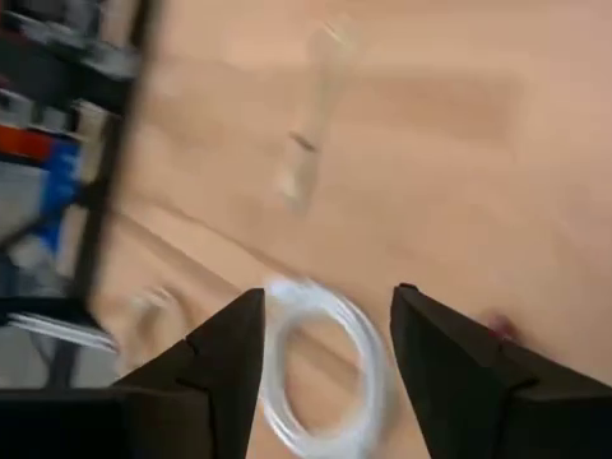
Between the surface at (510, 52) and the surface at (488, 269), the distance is 14.3 cm.
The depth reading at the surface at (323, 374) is 35.5 cm.
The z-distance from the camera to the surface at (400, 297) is 10.1 cm.
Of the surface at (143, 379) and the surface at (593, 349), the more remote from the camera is the surface at (593, 349).
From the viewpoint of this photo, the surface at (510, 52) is 27.7 cm away.
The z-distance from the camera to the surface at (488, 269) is 27.5 cm.
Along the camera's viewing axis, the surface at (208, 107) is 50.3 cm out.
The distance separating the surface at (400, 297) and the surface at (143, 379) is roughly 6.3 cm.
